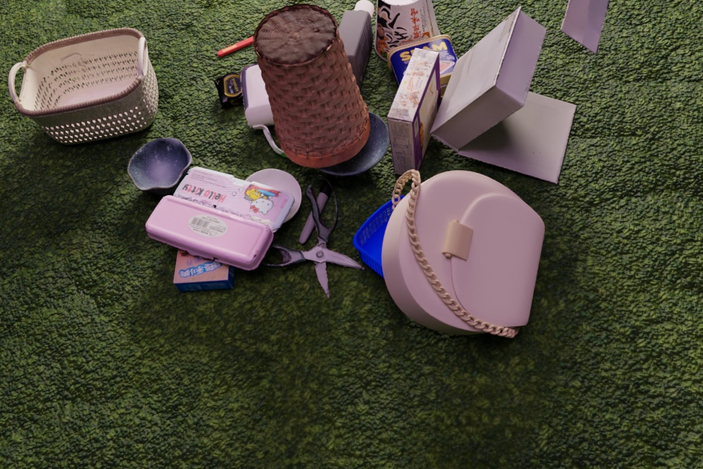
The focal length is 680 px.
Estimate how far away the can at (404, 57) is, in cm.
117.2
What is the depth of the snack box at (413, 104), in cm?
106.5
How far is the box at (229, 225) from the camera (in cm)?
104.9
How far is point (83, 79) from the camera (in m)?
1.162
